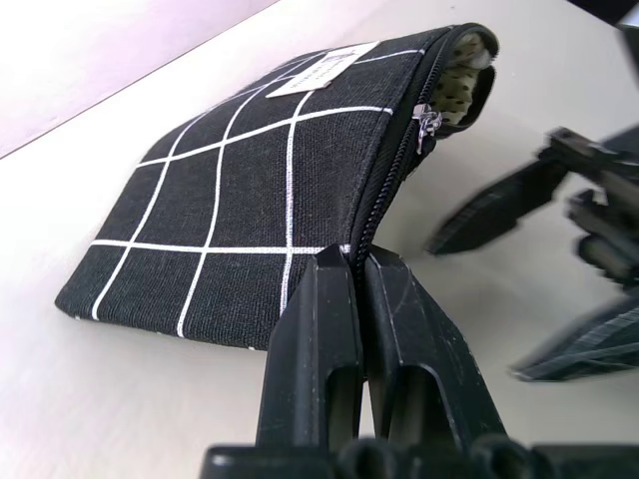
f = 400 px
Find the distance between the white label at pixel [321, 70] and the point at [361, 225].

3.6 inches

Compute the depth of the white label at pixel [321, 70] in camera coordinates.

6.3 inches

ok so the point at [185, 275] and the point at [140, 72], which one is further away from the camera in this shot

the point at [140, 72]

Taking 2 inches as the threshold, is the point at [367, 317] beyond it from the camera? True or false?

true

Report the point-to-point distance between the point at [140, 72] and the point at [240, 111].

4.8 inches

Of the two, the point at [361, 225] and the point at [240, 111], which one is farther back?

the point at [240, 111]

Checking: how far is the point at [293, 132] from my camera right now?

5.3 inches

